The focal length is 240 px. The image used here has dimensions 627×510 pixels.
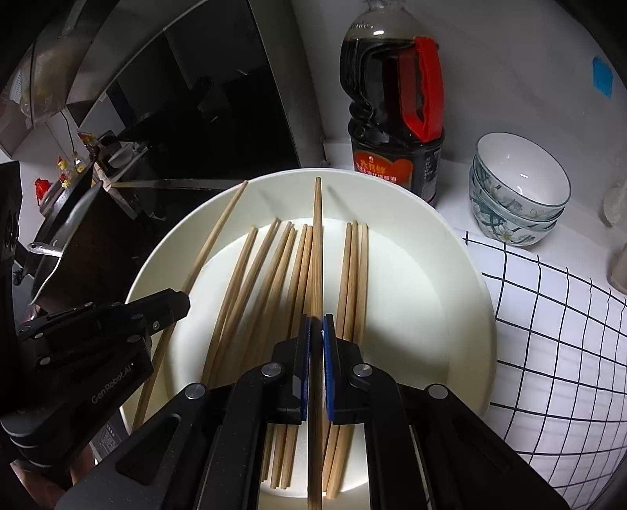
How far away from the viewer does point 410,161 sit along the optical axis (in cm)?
19.2

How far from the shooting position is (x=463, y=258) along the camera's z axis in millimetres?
136

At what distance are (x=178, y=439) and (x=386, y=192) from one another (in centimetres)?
20.4

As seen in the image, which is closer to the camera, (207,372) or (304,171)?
(207,372)

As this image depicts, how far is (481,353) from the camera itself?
0.361 ft

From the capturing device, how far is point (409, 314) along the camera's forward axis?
18.0cm

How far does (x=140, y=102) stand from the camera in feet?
0.89

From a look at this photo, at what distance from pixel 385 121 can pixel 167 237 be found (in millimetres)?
233

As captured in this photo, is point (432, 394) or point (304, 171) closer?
point (432, 394)

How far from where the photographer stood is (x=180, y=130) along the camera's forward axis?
310 millimetres

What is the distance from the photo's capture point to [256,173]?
1.089 feet

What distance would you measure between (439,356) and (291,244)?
168 millimetres

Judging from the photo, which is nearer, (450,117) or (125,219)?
(450,117)

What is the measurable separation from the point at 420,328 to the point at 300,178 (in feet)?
0.56

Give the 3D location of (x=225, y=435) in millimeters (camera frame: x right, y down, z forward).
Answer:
(-23, 44, 48)

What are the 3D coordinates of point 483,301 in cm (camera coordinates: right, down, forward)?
(10.0, 2.0, 11.7)

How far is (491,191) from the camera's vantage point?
0.17m

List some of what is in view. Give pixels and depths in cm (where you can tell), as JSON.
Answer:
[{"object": "white bench", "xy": [455, 196], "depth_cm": 26.9}, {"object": "dark sauce bottle", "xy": [396, 130], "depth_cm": 18.1}, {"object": "checked cloth", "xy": [557, 337]}]
